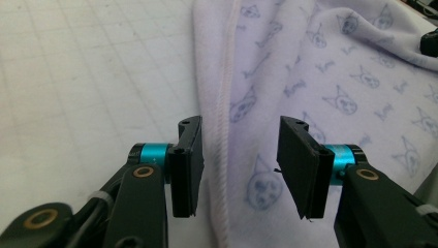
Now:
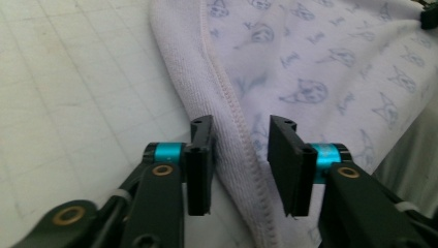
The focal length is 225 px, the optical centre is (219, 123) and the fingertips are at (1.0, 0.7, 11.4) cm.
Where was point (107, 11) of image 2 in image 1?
[161, 39]
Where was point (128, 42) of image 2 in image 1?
[180, 69]
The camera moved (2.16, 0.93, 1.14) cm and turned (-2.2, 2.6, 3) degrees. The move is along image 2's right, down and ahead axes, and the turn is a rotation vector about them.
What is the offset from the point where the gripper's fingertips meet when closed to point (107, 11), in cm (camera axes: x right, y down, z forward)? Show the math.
Same point in image 1: (161, 39)
Lens distortion: small
Without the rotation = (161, 39) rotated by (2.2, -2.6, -3) degrees = (144, 31)
Parallax in x = 144 - 107 = 37 px
Pixels from centre = 144 - 219 = -75 px
Depth = (focal length * move right - pixels from centre * move ahead) / parallax = (225 * 2.16 - (-75) * 1.14) / 37 = (486 - (-85.5)) / 37 = 571.5 / 37 = 15.4 cm
Right of the camera = (x - centre x) * depth / focal length = (107 - 219) * 15.4 / 225 = -7.7 cm
Down from the camera = (y - centre y) * depth / focal length = (11 - 123) * 15.4 / 225 = -7.7 cm
Offset = (right, down, depth) - fingertips = (-7.7, -7.7, 15.4) - (1.0, 0.7, 11.4) = (-8.7, -8.4, 4.0) cm
Would the fingertips close on that exact spot? no
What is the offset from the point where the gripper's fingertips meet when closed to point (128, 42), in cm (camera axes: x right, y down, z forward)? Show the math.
Same point in image 1: (180, 69)
Lens distortion: small
Without the rotation = (180, 69) rotated by (2.2, -2.6, -3) degrees = (166, 62)
Parallax in x = 166 - 128 = 38 px
Pixels from centre = 166 - 219 = -53 px
Depth = (focal length * move right - pixels from centre * move ahead) / parallax = (225 * 2.16 - (-53) * 1.14) / 38 = (486 - (-60.42)) / 38 = 546.42 / 38 = 14.4 cm
Right of the camera = (x - centre x) * depth / focal length = (128 - 219) * 14.4 / 225 = -5.8 cm
Down from the camera = (y - centre y) * depth / focal length = (42 - 123) * 14.4 / 225 = -5.2 cm
Offset = (right, down, depth) - fingertips = (-5.8, -5.2, 14.4) - (1.0, 0.7, 11.4) = (-6.8, -5.9, 3.0) cm
Would the fingertips close on that exact spot? no
